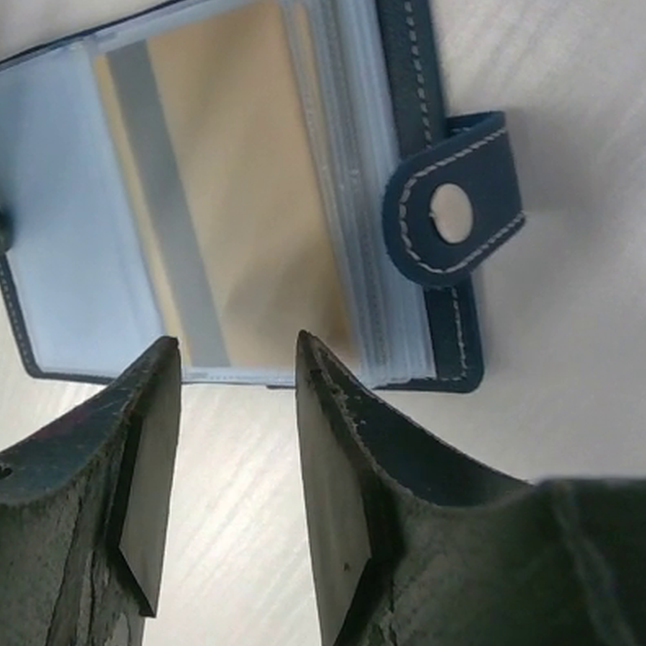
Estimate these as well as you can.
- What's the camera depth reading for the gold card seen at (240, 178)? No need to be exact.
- About 15 cm.
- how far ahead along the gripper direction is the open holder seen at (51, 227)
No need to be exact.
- About 5 cm.
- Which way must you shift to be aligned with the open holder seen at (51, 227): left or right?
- Left.
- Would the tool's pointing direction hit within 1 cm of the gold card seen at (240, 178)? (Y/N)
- N.
